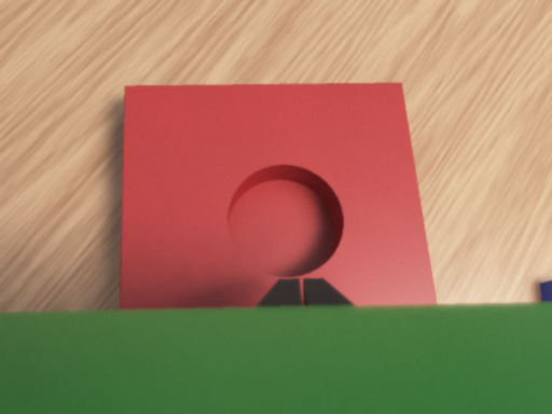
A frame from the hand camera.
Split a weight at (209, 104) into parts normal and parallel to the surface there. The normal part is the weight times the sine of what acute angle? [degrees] 90 deg
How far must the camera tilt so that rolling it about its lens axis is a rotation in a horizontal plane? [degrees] 18 deg
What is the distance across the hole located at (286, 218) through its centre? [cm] 4 centimeters
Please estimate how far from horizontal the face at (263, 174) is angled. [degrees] 89 deg
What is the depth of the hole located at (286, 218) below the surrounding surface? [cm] 2 centimeters
